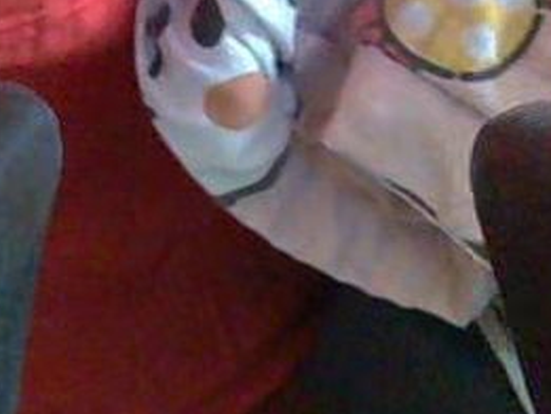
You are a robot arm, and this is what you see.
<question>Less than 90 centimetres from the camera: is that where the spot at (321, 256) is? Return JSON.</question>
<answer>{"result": true}</answer>
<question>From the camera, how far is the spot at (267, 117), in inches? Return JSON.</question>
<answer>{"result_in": 13.2}</answer>
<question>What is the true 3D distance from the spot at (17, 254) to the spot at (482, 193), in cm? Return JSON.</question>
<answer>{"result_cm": 5.6}</answer>
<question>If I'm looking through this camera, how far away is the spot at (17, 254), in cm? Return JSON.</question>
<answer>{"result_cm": 8.1}</answer>
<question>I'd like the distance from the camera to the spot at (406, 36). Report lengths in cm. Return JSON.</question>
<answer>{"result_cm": 32.0}</answer>
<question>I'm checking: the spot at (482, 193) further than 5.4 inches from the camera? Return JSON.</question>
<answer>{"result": false}</answer>
